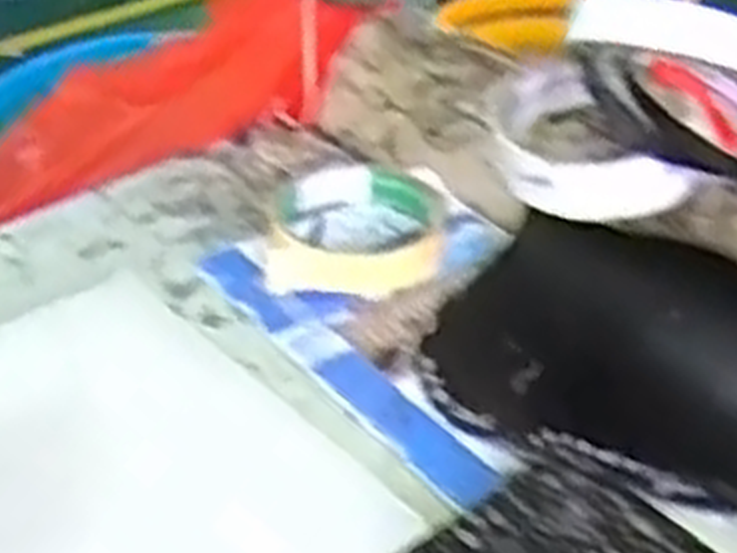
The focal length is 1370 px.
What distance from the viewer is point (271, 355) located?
60.2cm

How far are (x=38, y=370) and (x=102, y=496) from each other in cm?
6.6

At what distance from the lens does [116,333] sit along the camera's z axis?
1.906 feet

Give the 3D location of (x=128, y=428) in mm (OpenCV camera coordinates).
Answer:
(-95, 60, 545)

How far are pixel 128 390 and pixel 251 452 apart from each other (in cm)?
5.7

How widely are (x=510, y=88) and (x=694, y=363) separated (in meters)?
0.145

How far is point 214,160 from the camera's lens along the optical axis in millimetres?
743

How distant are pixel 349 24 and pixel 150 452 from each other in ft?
0.924

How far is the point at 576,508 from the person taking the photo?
50.2 centimetres

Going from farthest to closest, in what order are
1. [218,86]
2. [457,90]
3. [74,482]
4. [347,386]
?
[218,86] → [457,90] → [347,386] → [74,482]

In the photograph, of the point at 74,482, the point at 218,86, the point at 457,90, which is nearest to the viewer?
the point at 74,482

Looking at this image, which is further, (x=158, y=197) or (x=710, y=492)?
(x=158, y=197)

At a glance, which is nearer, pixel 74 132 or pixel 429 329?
pixel 429 329

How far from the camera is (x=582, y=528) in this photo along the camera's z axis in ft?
1.624

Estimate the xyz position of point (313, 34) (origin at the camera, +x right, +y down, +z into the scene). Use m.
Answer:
(-0.029, -0.128, 0.717)

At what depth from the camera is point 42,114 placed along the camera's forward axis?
0.855m

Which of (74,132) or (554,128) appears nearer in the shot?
(554,128)

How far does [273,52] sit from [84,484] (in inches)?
12.35

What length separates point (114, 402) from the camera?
55.2 centimetres

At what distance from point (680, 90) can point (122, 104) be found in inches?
14.53

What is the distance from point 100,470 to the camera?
52.7cm

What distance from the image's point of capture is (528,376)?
586 mm

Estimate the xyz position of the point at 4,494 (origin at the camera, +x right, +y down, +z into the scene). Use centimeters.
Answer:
(-13.5, 8.1, 51.0)
